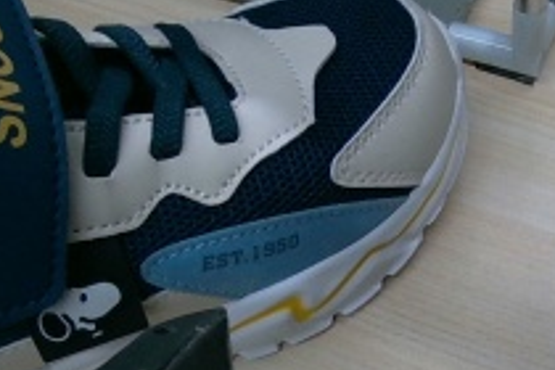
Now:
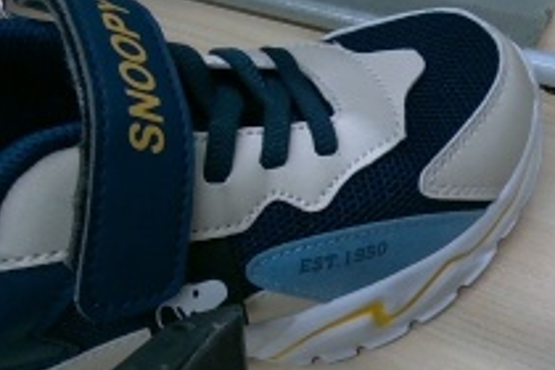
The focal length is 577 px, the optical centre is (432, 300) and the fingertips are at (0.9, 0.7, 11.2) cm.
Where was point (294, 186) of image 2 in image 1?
[191, 178]
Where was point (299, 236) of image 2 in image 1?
[200, 232]
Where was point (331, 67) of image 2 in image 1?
[235, 45]
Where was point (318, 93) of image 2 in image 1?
[219, 75]
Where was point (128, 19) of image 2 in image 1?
out of view
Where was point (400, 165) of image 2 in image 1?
[309, 152]
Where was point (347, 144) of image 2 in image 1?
[250, 130]
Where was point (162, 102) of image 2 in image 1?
[22, 88]
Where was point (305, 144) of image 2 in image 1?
[201, 131]
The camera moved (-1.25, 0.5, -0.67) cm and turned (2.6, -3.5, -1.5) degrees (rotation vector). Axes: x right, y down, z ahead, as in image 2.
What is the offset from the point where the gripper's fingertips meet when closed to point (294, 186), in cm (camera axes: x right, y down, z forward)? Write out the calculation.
Same point in image 1: (191, 178)
Lens distortion: small
Corrected for the turn = (191, 178) rotated by (-2.6, 3.5, 1.5) degrees = (236, 202)
Parallax in x = 236 - 294 = -58 px
Pixels from centre = 236 - 432 = -196 px
Depth = (focal length · move right - pixels from centre · move ahead) / parallax = (577 · (-1.25) - (-196) · (-0.67)) / (-58) = (-721.25 - 131.32) / (-58) = -852.57 / (-58) = 14.7 cm
Right of the camera = (x - centre x) · depth / focal length = (294 - 432) · 14.7 / 577 = -3.5 cm
Down from the camera = (y - centre y) · depth / focal length = (186 - 300) · 14.7 / 577 = -2.9 cm
Offset = (right, down, depth) - fingertips = (-3.5, -2.9, 14.7) - (0.9, 0.7, 11.2) = (-4.4, -3.6, 3.5) cm
Between the fingers? no
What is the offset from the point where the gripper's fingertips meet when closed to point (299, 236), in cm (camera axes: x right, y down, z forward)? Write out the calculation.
Same point in image 1: (200, 232)
Lens distortion: small
Corrected for the turn = (200, 232) rotated by (-2.6, 3.5, 1.5) degrees = (242, 254)
Parallax in x = 242 - 299 = -57 px
Pixels from centre = 242 - 432 = -190 px
Depth = (focal length · move right - pixels from centre · move ahead) / parallax = (577 · (-1.25) - (-190) · (-0.67)) / (-57) = (-721.25 - 127.3) / (-57) = -848.55 / (-57) = 14.9 cm
Right of the camera = (x - centre x) · depth / focal length = (299 - 432) · 14.9 / 577 = -3.4 cm
Down from the camera = (y - centre y) · depth / focal length = (236 - 300) · 14.9 / 577 = -1.7 cm
Offset = (right, down, depth) - fingertips = (-3.4, -1.7, 14.9) - (0.9, 0.7, 11.2) = (-4.3, -2.4, 3.7) cm
Between the fingers? no
